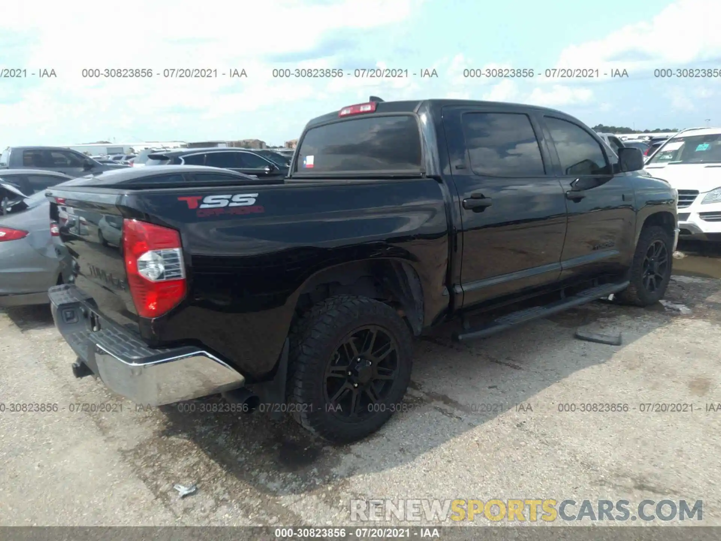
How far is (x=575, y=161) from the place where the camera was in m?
4.39

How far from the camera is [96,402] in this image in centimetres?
361

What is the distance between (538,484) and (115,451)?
230cm

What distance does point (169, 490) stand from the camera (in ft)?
8.79

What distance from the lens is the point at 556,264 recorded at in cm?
414

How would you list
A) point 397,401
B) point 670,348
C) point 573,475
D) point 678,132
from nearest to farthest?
point 573,475 → point 397,401 → point 670,348 → point 678,132

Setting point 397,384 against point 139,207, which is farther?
point 397,384

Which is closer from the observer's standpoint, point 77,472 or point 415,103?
point 77,472

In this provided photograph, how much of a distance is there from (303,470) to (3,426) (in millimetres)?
1990

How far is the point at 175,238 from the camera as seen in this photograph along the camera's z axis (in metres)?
2.30

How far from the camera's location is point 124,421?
132 inches

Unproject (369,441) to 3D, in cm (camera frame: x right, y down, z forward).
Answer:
(5, 98, 308)

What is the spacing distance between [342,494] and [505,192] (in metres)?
2.20

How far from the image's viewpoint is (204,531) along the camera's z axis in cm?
239

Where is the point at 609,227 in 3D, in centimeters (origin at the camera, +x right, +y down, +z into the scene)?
(212, -37, 456)

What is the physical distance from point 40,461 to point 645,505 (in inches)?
123

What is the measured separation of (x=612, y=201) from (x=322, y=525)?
360 centimetres

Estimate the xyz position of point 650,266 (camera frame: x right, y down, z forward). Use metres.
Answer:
(2.90, -0.04, 5.36)

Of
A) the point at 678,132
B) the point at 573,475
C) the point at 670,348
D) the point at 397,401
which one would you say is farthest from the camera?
the point at 678,132

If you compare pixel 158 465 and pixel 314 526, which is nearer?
pixel 314 526

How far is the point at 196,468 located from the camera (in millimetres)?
2855

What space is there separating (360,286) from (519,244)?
1258mm

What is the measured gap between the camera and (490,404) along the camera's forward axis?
11.5 feet
